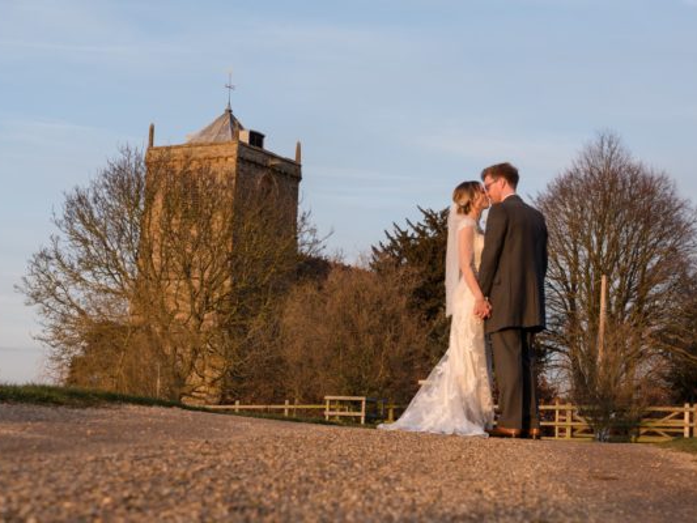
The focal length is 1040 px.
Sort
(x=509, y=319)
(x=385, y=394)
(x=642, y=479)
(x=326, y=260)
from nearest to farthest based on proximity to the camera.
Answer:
(x=642, y=479) → (x=509, y=319) → (x=385, y=394) → (x=326, y=260)

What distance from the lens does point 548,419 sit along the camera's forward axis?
111ft

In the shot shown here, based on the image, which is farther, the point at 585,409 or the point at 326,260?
the point at 326,260

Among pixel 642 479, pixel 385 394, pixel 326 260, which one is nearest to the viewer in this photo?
pixel 642 479

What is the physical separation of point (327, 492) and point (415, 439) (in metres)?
3.73

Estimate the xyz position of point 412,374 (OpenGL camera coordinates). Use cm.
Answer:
(220, -388, -3562)

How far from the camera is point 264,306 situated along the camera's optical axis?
34919 millimetres

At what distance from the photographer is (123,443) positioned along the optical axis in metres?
6.62

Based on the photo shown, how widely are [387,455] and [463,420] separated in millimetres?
3827

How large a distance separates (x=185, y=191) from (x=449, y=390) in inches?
1003

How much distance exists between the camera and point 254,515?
435 cm

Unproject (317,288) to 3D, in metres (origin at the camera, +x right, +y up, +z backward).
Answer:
(-1.17, -1.00, -38.85)

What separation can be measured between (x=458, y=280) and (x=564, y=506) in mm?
5917

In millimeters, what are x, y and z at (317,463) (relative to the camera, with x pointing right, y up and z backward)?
(-186, -1195, -6138)

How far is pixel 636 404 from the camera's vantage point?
29.8 meters

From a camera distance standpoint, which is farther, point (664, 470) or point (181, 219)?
point (181, 219)

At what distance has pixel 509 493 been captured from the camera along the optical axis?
19.1 feet

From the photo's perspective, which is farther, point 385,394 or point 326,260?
point 326,260

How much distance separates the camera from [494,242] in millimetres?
10704

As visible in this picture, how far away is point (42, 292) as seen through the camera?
32.9 m

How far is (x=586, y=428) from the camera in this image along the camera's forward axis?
104 feet

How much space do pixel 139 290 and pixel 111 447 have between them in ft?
87.1

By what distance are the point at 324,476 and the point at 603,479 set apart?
8.66 feet
